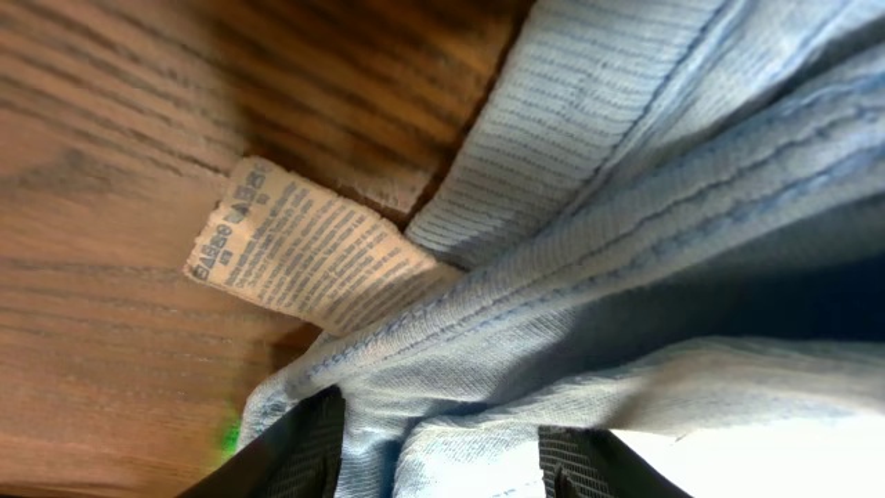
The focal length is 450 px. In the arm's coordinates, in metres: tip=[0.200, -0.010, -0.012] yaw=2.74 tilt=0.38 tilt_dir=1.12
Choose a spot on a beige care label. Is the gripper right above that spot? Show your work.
Beige care label: pixel (299, 249)
Spot straight below the gripper: (439, 409)
Offset right in the image ≈ -0.019 m
Offset up in the image ≈ 0.048 m
Image right, in the arm's axes = (cos(yaw), sin(yaw)) = (cos(2.74), sin(2.74)) = (-0.920, 0.391)
Image up, in the arm's axes = (-sin(yaw), cos(yaw)) = (-0.391, -0.920)
Move = offset right × image right + offset up × image up = -0.019 × (-0.920, 0.391) + 0.048 × (-0.391, -0.920) = (-0.001, -0.052) m
Goal = tip + move = (0.200, -0.010) + (-0.001, -0.052) = (0.199, -0.062) m
Distance to move = √((-0.001)² + (-0.052)²) = 0.052 m
Lined up (within 0.02 m)? 0.052 ≥ 0.02, so no
